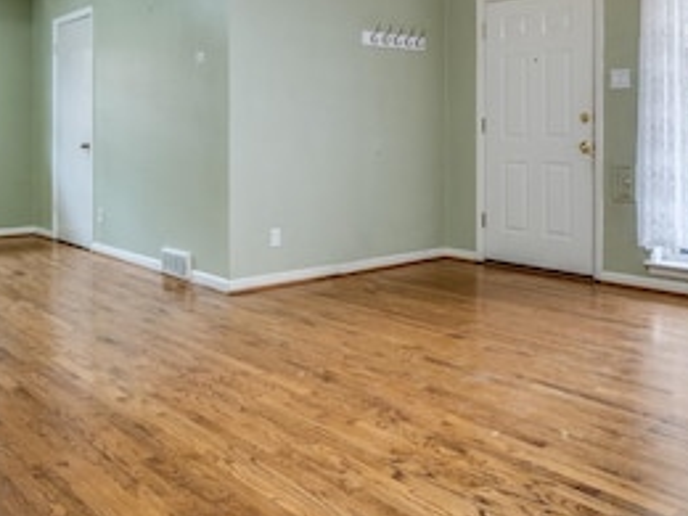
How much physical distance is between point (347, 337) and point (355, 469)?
1488 mm

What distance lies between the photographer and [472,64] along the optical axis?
5825mm

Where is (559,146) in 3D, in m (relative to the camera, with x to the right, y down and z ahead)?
(1.60, -0.86, 5.40)

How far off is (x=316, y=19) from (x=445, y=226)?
2.17 m

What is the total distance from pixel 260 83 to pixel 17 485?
316cm

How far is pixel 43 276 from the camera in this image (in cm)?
530

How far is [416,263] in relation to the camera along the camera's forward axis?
598 centimetres

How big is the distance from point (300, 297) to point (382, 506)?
8.56 ft

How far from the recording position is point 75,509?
7.06 feet

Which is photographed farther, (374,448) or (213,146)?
(213,146)

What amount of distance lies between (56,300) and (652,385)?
3403 millimetres

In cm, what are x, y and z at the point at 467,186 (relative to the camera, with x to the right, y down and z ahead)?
(102, -63, 604)

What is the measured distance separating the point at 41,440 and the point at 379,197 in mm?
3564

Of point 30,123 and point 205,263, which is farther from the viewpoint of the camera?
point 30,123

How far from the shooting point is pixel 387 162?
570 centimetres

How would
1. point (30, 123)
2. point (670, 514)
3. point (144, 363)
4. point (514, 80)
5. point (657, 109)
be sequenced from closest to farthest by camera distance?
1. point (670, 514)
2. point (144, 363)
3. point (657, 109)
4. point (514, 80)
5. point (30, 123)

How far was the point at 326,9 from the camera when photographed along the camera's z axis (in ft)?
16.7

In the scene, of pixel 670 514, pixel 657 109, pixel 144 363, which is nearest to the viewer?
pixel 670 514

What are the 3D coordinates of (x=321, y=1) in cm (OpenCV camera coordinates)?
(-17, -190, 505)

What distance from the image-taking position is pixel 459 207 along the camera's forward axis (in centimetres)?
614

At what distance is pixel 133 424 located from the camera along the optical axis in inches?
108

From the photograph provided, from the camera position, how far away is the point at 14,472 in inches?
92.6

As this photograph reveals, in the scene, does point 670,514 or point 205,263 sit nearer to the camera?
point 670,514
